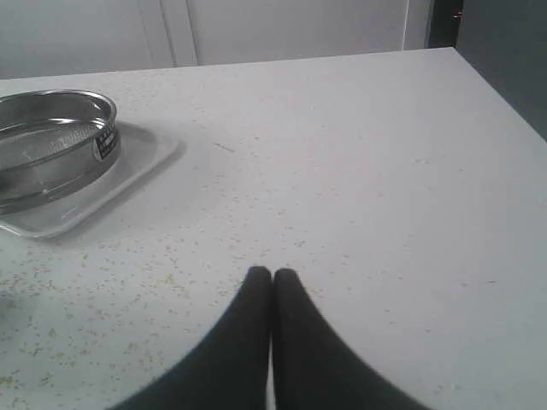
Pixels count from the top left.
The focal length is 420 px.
How far is the white tray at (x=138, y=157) laterally from where the fingertips are? Answer in mm. Digits only. Positive means right.
-151
After a 660 mm push forward along its pointing axis, is the end effector still shy of the white tray?
no
